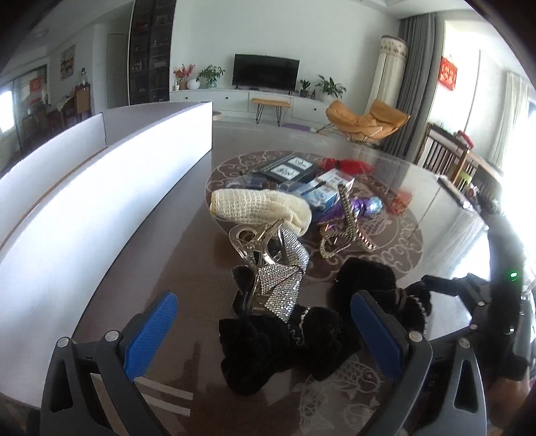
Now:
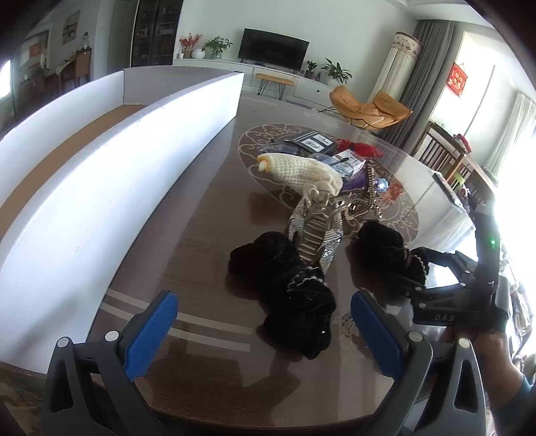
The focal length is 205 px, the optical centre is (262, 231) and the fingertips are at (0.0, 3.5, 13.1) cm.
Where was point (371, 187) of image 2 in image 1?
[349, 219]
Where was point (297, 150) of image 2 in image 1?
[265, 181]
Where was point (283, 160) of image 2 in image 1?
[231, 199]
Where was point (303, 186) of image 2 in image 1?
[257, 228]
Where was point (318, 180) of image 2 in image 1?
[275, 219]
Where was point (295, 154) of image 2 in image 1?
[259, 187]
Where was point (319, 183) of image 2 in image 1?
[277, 222]
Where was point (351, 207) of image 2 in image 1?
[330, 241]
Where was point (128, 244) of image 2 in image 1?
[89, 293]
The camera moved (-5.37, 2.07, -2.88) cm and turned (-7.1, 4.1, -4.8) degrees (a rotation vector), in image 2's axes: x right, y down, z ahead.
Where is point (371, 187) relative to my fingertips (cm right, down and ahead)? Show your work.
In image 1: (349, 219)
Lens distortion: too large to triangulate
Estimated depth ~ 22.0 cm
Right of the camera ~ 13.2 cm
Down from the camera ~ -5.3 cm
Offset = (right, down, depth) - fingertips = (13.2, -5.3, 22.0) - (0.0, 3.5, 13.1) = (13.2, -8.8, 8.9) cm
Between the fingers? no
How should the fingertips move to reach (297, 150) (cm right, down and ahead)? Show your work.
In image 1: (265, 181)
Lens distortion: small
Without the rotation = (265, 181) rotated by (7.1, -4.1, 4.8) degrees = (256, 153)
Parallax in x = 256 - 297 = -41 px
Pixels from centre = 256 - 262 = -6 px
Depth = (focal length * move right - pixels from centre * move ahead) / parallax = (205 * (-5.37) - (-6) * (-2.88)) / (-41) = (-1100.85 - 17.28) / (-41) = -1118.13 / (-41) = 27.3 cm
Right of the camera ~ 5.0 cm
Down from the camera ~ -11.6 cm
Offset = (right, down, depth) - fingertips = (5.0, -11.6, 27.3) - (0.0, 3.5, 13.1) = (5.0, -15.1, 14.2) cm
Between the fingers? no
